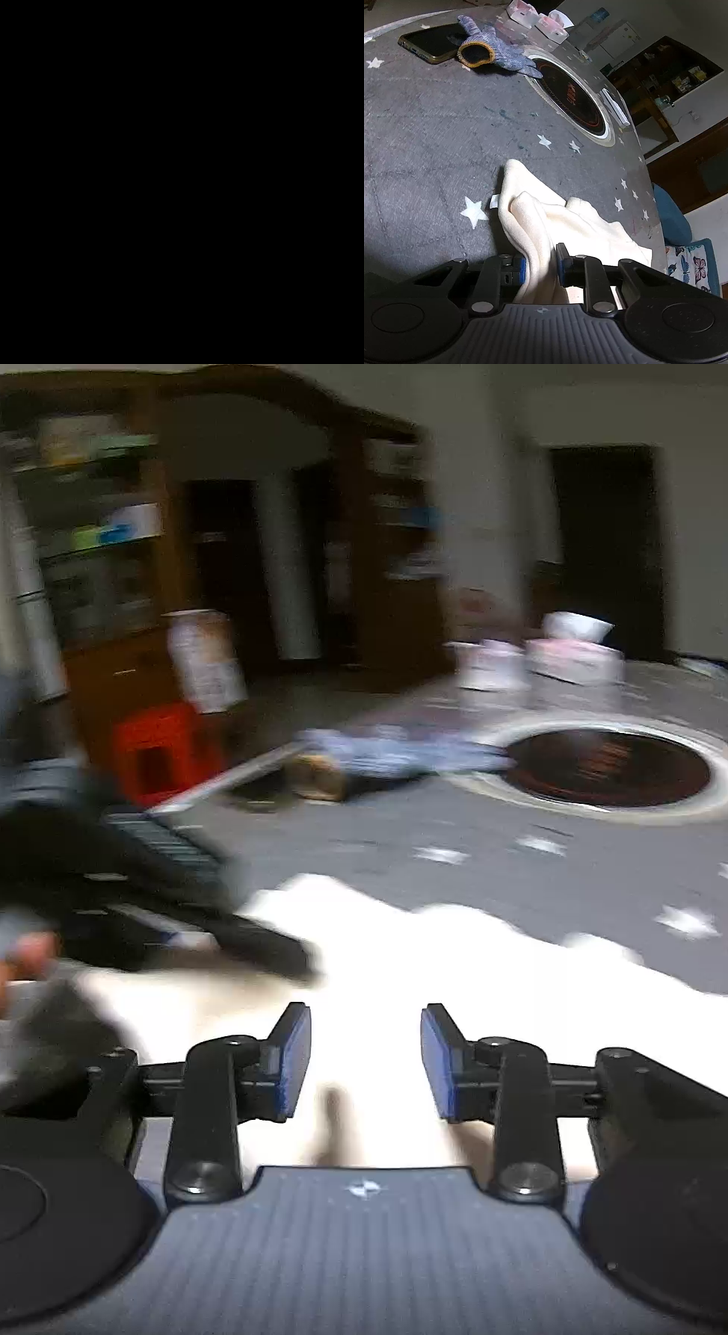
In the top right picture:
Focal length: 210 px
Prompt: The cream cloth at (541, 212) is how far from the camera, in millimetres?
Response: Around 156mm.

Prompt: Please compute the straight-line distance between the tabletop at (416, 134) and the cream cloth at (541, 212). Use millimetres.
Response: Straight line: 125mm.

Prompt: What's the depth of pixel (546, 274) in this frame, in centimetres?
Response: Somewhere near 12.2cm.

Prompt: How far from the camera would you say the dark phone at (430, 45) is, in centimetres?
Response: Roughly 19.5cm.

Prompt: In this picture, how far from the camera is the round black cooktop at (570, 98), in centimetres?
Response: The camera is 43.6cm from the round black cooktop at (570, 98).

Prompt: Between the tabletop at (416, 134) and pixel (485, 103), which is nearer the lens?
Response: The tabletop at (416, 134) is the nearer one.

